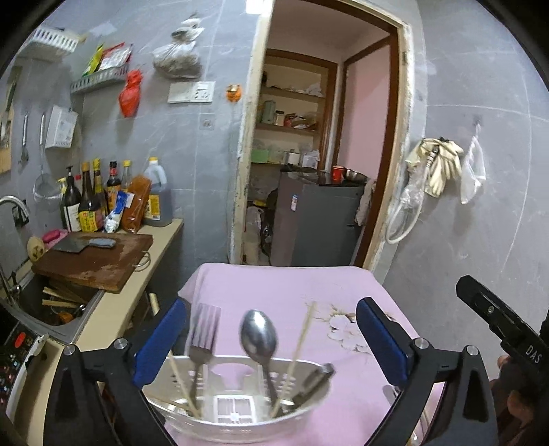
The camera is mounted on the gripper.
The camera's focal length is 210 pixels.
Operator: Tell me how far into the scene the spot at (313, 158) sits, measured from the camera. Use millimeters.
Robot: 1928 millimetres
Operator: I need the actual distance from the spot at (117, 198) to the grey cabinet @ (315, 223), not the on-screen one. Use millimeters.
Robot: 1094 millimetres
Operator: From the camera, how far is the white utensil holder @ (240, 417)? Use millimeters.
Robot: 200 millimetres
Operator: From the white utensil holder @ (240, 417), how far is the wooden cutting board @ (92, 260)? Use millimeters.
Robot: 501 millimetres
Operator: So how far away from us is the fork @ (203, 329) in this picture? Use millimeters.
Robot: 181 millimetres
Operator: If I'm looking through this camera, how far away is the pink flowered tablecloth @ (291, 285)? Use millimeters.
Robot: 507 millimetres
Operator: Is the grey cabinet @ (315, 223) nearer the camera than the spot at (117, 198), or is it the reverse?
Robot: the spot at (117, 198)
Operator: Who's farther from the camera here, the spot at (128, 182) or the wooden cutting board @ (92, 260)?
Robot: the spot at (128, 182)
